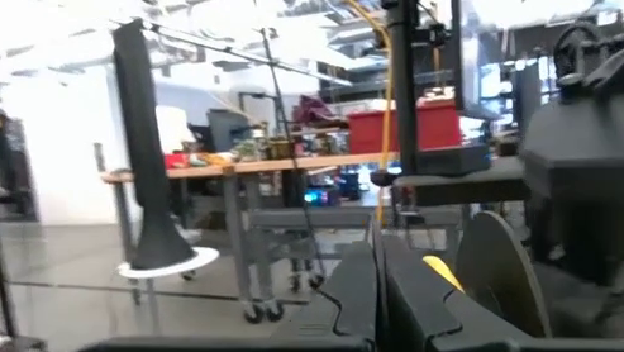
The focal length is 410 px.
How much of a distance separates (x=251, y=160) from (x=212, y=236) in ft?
3.490

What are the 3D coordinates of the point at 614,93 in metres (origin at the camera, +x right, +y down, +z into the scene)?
(0.140, -0.039, 0.182)

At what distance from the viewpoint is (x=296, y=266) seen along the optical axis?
116.72 inches

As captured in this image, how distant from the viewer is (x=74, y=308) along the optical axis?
301.3 centimetres

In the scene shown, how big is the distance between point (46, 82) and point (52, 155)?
2.980 feet

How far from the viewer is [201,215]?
3.469m

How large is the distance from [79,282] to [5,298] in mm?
1306

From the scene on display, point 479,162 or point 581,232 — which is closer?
point 581,232

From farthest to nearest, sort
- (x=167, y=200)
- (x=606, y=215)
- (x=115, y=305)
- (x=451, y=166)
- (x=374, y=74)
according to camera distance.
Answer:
1. (x=374, y=74)
2. (x=115, y=305)
3. (x=167, y=200)
4. (x=451, y=166)
5. (x=606, y=215)

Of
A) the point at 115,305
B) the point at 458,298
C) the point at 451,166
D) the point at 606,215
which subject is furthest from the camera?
the point at 115,305

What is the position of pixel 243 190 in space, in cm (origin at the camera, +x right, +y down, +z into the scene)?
(-41.0, 9.0, 250.3)

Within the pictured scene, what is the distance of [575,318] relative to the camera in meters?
0.125

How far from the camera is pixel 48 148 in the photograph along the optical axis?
17.575ft

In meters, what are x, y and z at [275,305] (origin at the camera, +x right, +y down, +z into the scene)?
(-0.227, 0.808, 2.539)

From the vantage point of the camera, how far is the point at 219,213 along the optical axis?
11.080 ft

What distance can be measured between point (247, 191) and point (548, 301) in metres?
2.398

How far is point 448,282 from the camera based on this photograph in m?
0.076

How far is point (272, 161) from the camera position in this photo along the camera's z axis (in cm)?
227.4

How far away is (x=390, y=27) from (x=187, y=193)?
2.945m

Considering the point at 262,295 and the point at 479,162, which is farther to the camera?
the point at 262,295

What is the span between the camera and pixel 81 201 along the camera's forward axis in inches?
214.72

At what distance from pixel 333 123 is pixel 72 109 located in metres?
4.598

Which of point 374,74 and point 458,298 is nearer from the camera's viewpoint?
point 458,298
